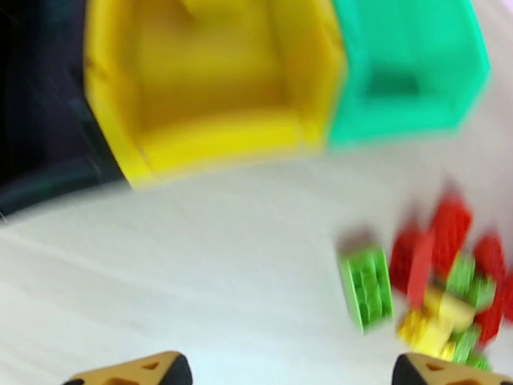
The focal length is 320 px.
In this photo, the way the yellow brick at [446, 306] must go, left or right, to reach the yellow bin at [206, 71] is left.
Vertical direction in the photo, the yellow brick at [446, 306] to the yellow bin at [206, 71]: up.
